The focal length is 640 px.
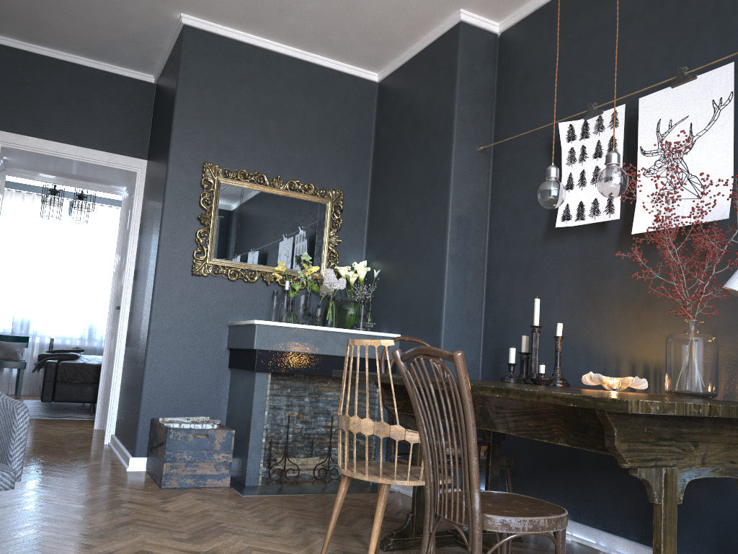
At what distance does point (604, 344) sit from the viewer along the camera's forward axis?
308cm

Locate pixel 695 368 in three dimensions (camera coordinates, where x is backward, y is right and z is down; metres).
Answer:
(-2.31, 1.18, 0.29)

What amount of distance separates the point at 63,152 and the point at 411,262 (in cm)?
288

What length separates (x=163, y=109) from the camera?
15.5ft

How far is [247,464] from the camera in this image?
148 inches

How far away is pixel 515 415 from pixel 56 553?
1.71 m

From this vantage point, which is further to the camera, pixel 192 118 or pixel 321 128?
pixel 321 128

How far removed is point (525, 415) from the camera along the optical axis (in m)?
2.06

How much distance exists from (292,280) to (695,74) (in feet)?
9.10

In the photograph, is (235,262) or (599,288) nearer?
(599,288)

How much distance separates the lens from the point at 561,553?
1723 mm

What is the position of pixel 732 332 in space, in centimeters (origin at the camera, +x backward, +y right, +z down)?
(-252, 143, 18)

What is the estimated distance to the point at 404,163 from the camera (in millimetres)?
4461

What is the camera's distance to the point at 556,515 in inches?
66.3

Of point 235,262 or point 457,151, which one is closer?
point 457,151

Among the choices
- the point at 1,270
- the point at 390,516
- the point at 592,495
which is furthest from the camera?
the point at 1,270

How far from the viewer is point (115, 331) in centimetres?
584

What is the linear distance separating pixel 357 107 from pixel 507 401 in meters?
3.32

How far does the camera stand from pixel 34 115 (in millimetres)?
4896

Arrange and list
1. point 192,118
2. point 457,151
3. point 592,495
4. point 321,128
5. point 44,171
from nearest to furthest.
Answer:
point 592,495 → point 457,151 → point 192,118 → point 321,128 → point 44,171

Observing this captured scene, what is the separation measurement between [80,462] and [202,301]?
1.28 metres

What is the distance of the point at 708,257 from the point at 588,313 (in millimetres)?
739

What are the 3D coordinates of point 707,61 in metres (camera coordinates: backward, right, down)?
(-2.77, 1.46, -0.98)
